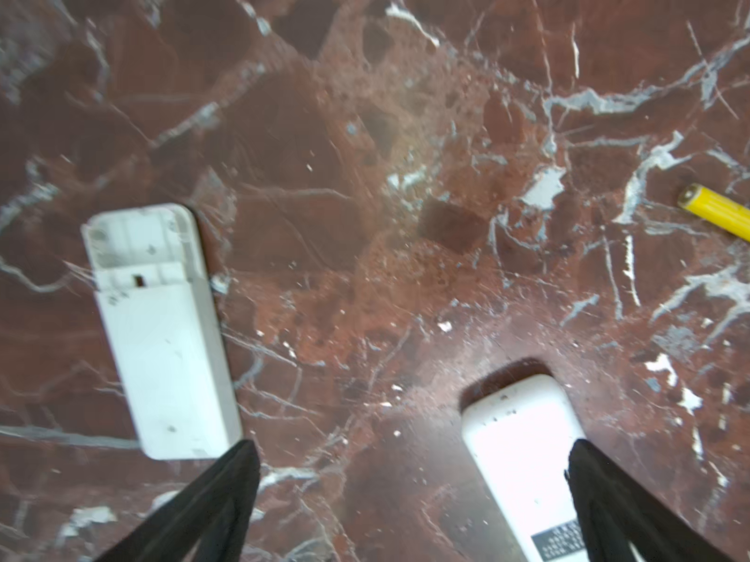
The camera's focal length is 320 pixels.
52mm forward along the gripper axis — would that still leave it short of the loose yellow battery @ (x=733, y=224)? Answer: yes
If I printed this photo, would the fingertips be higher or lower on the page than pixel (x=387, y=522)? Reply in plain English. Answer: In the photo, the fingertips appear higher than pixel (x=387, y=522).
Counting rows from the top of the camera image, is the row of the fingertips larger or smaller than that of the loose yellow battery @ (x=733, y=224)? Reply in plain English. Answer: The row number is larger for the fingertips.
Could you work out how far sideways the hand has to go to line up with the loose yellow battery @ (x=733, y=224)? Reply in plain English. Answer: To line the gripper up with the loose yellow battery @ (x=733, y=224), it needs to move 140mm to the right.
